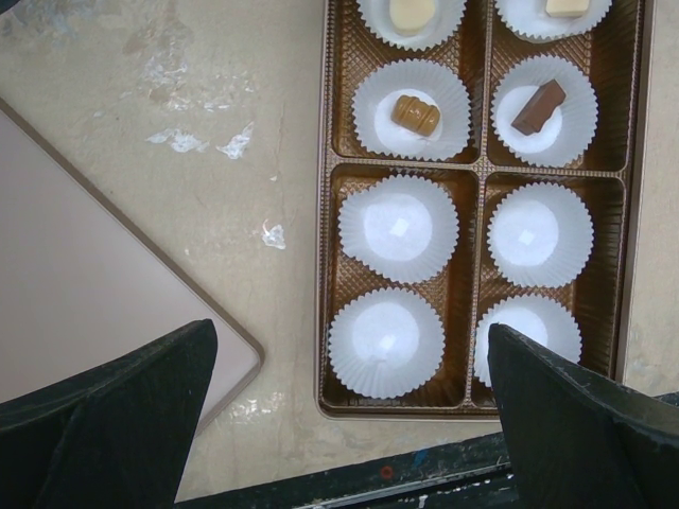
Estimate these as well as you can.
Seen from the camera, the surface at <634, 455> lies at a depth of 6.4cm.
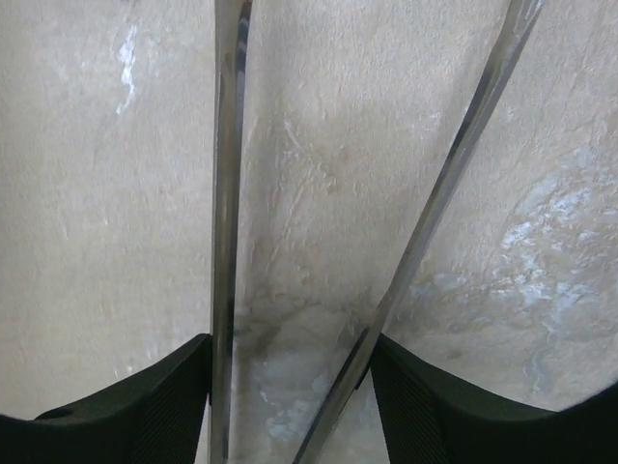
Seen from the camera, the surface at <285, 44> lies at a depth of 14.0cm.
